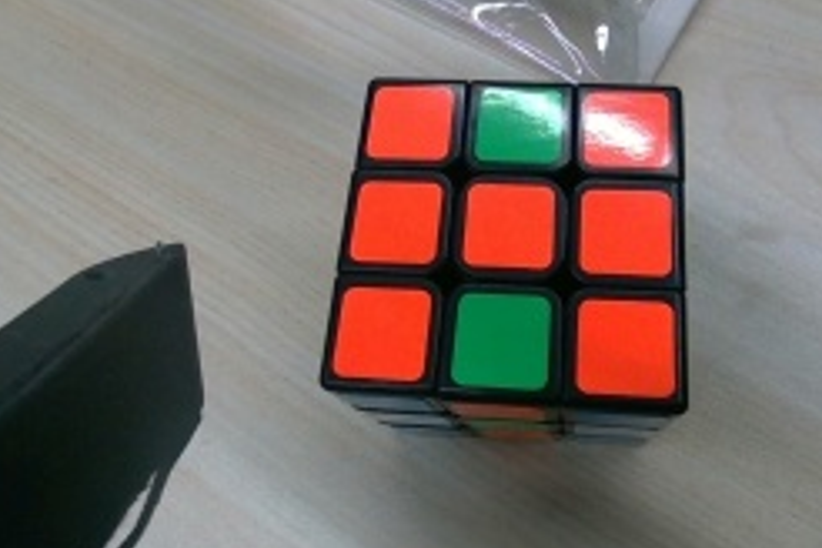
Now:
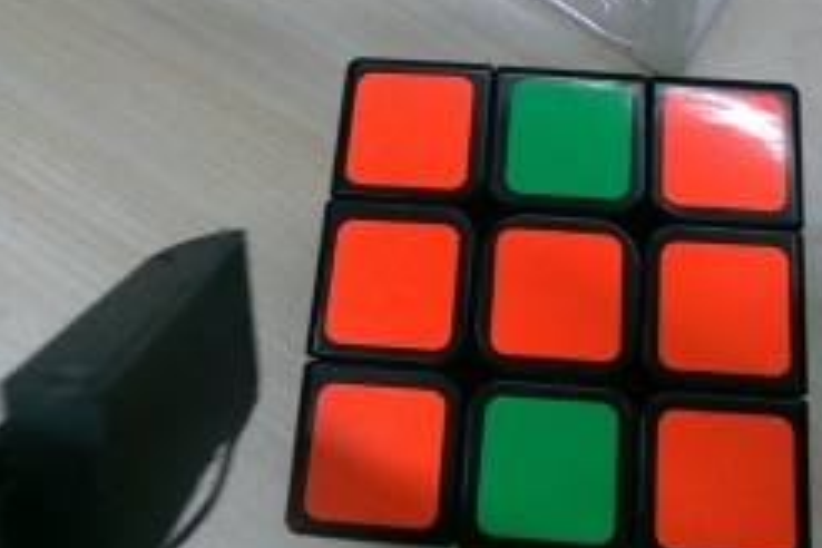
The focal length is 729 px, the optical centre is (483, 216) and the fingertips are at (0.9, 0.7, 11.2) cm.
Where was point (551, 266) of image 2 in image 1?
[505, 207]
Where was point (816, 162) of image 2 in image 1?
[744, 173]
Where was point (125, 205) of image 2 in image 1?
[198, 220]
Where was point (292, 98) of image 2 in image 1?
[330, 137]
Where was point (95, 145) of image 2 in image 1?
[177, 175]
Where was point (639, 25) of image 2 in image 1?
[599, 74]
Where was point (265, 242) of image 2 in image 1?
[305, 246]
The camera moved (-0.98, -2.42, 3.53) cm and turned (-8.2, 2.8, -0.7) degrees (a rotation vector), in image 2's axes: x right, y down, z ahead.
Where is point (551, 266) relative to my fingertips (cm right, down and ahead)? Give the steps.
Match in image 1: (505, 207)
Lens distortion: small
Corrected for the turn = (505, 207) rotated by (8.2, -2.8, 0.7) degrees = (470, 102)
Parallax in y = 102 - 266 = -164 px
Pixels from centre = 102 - 216 = -114 px
Depth = (focal length · move down - pixels from centre · move ahead) / parallax = (729 · (-2.42) - (-114) · 3.53) / (-164) = (-1764.18 - (-402.42)) / (-164) = -1361.76 / (-164) = 8.3 cm
Right of the camera = (x - centre x) · depth / focal length = (551 - 483) · 8.3 / 729 = 0.8 cm
Down from the camera = (y - centre y) · depth / focal length = (266 - 216) · 8.3 / 729 = 0.6 cm
From the fingertips = (right, down, depth) - fingertips = (0.8, 0.6, 8.3) - (0.9, 0.7, 11.2) = (-0.1, -0.1, -2.9) cm
Is that point where the fingertips would close? maybe
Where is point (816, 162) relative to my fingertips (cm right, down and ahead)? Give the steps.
Match in image 1: (744, 173)
Lens distortion: small
Corrected for the turn = (744, 173) rotated by (8.2, -2.8, 0.7) degrees = (710, 71)
Parallax in x = 710 - 816 = -106 px
Pixels from centre = 710 - 483 = 227 px
Depth = (focal length · move right - pixels from centre · move ahead) / parallax = (729 · (-0.98) - 227 · 3.53) / (-106) = (-714.42 - 801.31) / (-106) = -1515.73 / (-106) = 14.3 cm
Right of the camera = (x - centre x) · depth / focal length = (816 - 483) · 14.3 / 729 = 6.5 cm
Down from the camera = (y - centre y) · depth / focal length = (162 - 216) · 14.3 / 729 = -1.1 cm
From the fingertips = (right, down, depth) - fingertips = (6.5, -1.1, 14.3) - (0.9, 0.7, 11.2) = (5.6, -1.8, 3.1) cm
Is that point where the fingertips would close? no
